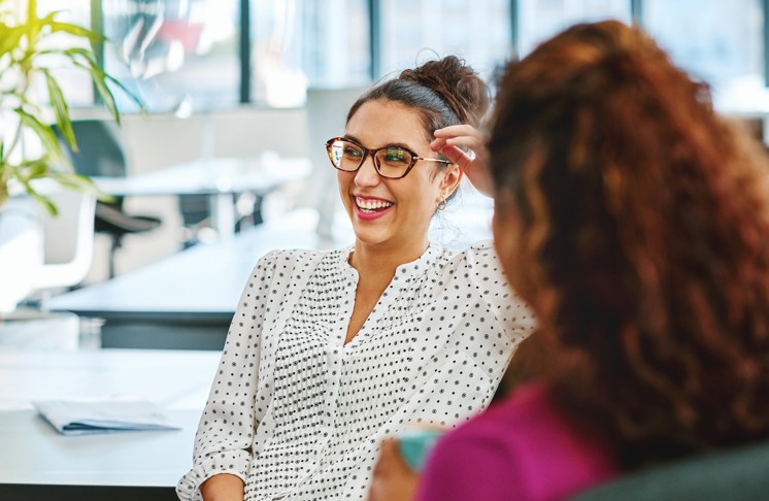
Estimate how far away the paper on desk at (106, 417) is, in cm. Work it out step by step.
Edge pixels: (41, 417), (168, 417)
Physical size ≈ 22.3 cm
Size in pixels = 168 − 41 = 127 px
Focal length ≈ 1100 px
Distance = focal length × physical size ÷ size in pixels = 1100 × 22.3 ÷ 127 = 193.1 cm
